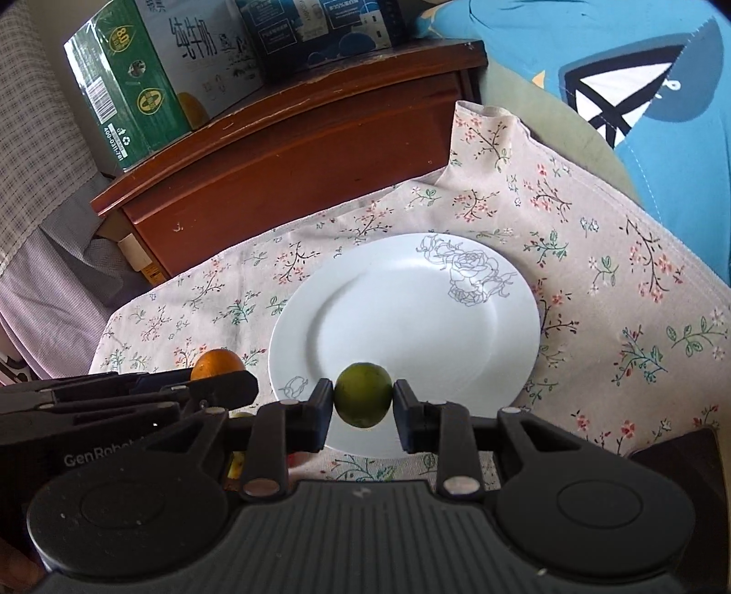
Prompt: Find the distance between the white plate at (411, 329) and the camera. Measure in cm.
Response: 25.3 cm

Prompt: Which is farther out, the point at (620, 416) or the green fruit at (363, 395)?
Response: the point at (620, 416)

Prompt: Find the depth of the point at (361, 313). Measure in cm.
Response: 27.8 cm

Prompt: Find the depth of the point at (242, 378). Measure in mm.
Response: 151 mm

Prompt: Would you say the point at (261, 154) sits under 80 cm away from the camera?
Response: yes

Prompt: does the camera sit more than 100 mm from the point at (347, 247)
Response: yes

